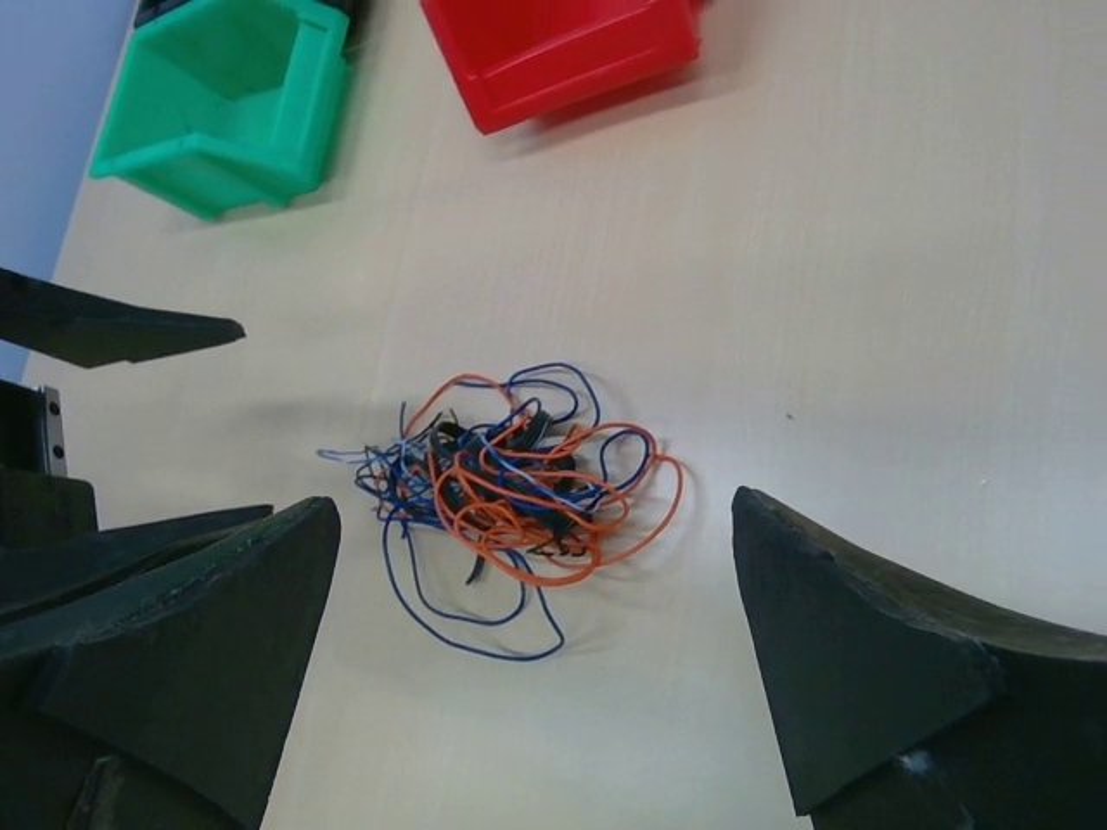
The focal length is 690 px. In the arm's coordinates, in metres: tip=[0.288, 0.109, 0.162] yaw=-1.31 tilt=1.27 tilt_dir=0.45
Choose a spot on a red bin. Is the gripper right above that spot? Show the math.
Red bin: pixel (524, 59)
Going straight down, the gripper lands at: (736, 573)
Error right in the image ≈ -0.058 m
Error up in the image ≈ 0.233 m
Image right, in the arm's axes = (cos(yaw), sin(yaw)) = (cos(-1.31), sin(-1.31)) = (0.258, -0.966)
Image up, in the arm's axes = (-sin(yaw), cos(yaw)) = (0.966, 0.258)
Move = error right × image right + error up × image up = -0.058 × (0.258, -0.966) + 0.233 × (0.966, 0.258) = (0.210, 0.116) m
Target = tip + move = (0.288, 0.109) + (0.210, 0.116) = (0.498, 0.225) m
Length of the move = √(0.210² + 0.116²) = 0.240 m
Lined up (within 0.02 m)? 0.240 ≥ 0.02, so no
